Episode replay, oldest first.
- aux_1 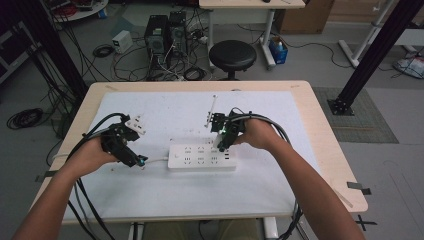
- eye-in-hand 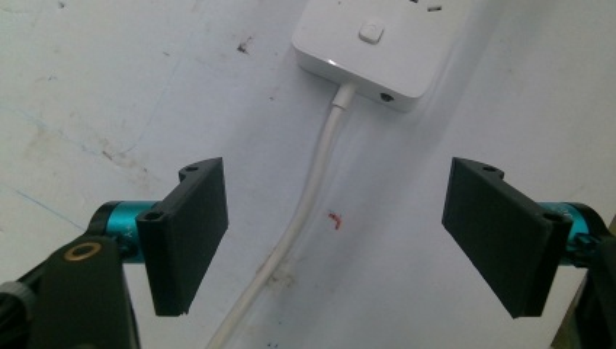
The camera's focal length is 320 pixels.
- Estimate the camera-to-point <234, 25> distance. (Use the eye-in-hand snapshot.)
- 0.226 meters
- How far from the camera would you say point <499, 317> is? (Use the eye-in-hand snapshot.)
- 0.190 meters
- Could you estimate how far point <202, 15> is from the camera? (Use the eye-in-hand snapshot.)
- 0.230 meters
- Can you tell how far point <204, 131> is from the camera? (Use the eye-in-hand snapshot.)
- 0.223 meters
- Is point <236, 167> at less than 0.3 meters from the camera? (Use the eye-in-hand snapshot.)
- Yep
